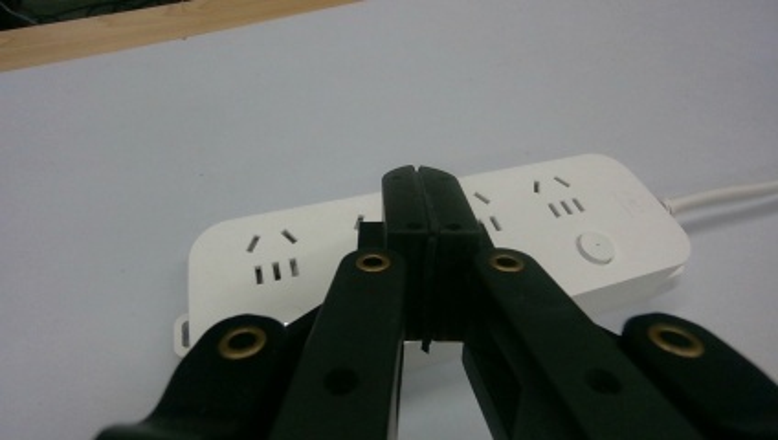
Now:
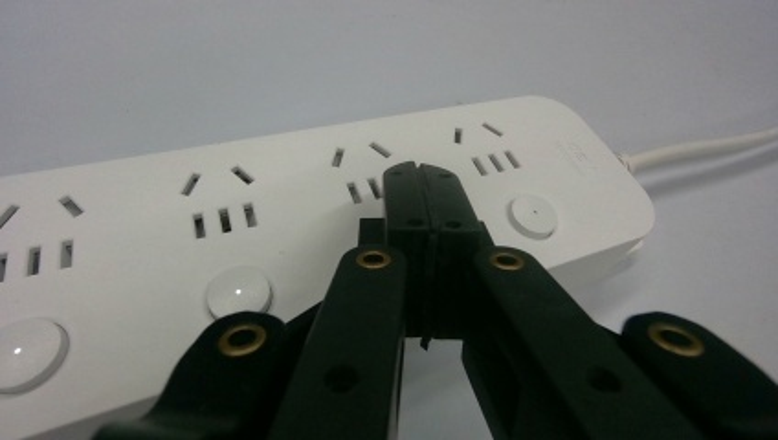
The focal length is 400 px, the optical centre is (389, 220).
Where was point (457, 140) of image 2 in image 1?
[536, 190]
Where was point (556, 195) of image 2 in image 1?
[613, 232]
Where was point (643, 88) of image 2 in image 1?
[683, 138]
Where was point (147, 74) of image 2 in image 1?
[290, 134]
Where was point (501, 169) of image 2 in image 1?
[570, 212]
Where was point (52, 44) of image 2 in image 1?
[222, 113]
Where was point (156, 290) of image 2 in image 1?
hidden
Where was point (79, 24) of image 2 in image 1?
[237, 96]
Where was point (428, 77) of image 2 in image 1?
[500, 133]
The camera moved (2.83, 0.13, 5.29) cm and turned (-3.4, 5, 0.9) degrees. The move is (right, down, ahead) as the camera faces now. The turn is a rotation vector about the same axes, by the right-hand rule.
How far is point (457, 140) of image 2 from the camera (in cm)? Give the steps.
Match in image 1: (536, 190)
Lens distortion: small
With the camera's turn undone = (536, 190) rotated by (3.4, -5, -0.9) degrees = (498, 165)
Parallax in x = 498 - 457 = 41 px
Pixels from centre = 498 - 389 = 109 px
Depth = (focal length * move right - pixels from centre * move ahead) / parallax = (400 * 2.83 - 109 * 5.29) / 41 = (1132 - 576.61) / 41 = 555.39 / 41 = 13.5 cm
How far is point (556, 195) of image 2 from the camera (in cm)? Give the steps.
Match in image 1: (613, 232)
Lens distortion: small
With the camera's turn undone = (613, 232) rotated by (3.4, -5, -0.9) degrees = (569, 205)
Parallax in x = 569 - 556 = 13 px
Pixels from centre = 569 - 389 = 180 px
Depth = (focal length * move right - pixels from centre * move ahead) / parallax = (400 * 2.83 - 180 * 5.29) / 13 = (1132 - 952.2) / 13 = 179.8 / 13 = 13.8 cm
